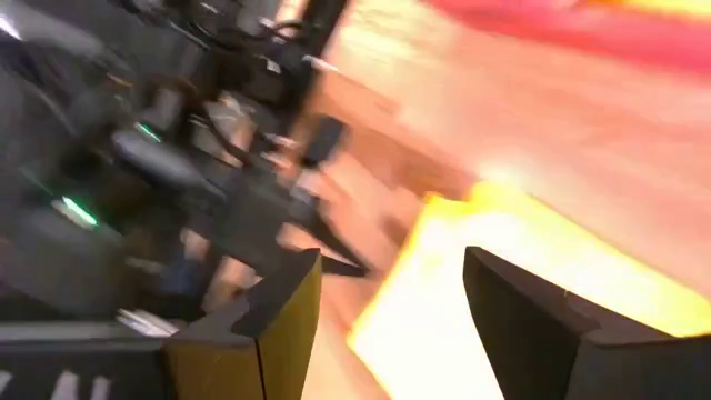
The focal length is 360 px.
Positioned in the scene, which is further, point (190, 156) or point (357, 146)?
point (357, 146)

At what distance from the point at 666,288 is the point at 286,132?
16.02 inches

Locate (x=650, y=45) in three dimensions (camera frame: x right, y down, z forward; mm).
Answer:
(158, -86, 195)

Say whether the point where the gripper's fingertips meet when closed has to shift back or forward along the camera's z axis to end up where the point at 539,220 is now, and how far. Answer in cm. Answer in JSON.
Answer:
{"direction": "forward", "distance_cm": 11.3}

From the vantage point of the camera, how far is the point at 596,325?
60 millimetres

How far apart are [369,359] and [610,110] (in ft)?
0.819

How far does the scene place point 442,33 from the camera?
31.0 cm

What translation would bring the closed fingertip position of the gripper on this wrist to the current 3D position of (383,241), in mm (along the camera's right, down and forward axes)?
(8, 17, 205)

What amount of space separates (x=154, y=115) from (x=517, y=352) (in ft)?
0.834

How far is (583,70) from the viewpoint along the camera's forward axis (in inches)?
8.62

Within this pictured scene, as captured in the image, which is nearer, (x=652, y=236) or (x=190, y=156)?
(x=652, y=236)

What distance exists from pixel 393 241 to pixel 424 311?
0.064m

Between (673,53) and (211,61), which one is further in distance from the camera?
(211,61)

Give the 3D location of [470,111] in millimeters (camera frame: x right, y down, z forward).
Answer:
(82, -68, 274)

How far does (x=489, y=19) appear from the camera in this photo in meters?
0.273

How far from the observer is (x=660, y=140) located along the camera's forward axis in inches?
7.29

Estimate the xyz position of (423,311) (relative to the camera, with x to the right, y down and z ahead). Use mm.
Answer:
(46, 84, 272)

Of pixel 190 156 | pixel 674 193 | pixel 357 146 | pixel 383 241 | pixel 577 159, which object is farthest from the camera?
pixel 357 146

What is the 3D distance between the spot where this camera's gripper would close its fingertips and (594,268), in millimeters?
147

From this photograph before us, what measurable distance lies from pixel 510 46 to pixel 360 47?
0.596ft

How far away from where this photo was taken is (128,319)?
493 mm

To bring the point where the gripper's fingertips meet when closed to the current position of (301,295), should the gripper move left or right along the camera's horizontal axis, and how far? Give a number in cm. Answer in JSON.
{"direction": "left", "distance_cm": 2.4}

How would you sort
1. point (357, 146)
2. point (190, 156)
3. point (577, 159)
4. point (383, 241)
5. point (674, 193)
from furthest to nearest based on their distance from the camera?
point (357, 146) > point (383, 241) > point (190, 156) > point (577, 159) > point (674, 193)

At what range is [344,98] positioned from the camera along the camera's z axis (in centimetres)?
39.6

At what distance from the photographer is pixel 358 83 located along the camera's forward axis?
1.260ft

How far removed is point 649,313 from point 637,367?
0.558ft

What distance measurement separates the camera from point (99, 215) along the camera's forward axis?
18.5 cm
